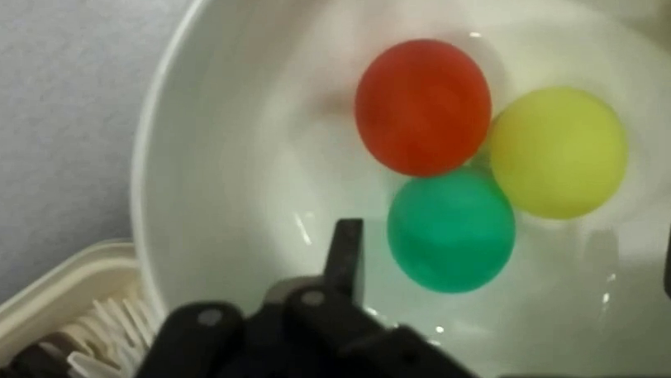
- Measure the straight-line distance from the white bowl at (197, 139) to the spot at (145, 276). I need it in centimetres.
= 3.5
- What's the 3D distance the green ball at (450, 228) to the red ball at (424, 107) in centimetres?
= 4.0
- Compute the depth of the yellow ball at (559, 152) in camera coordinates. I need it in centimetres.
= 17.5
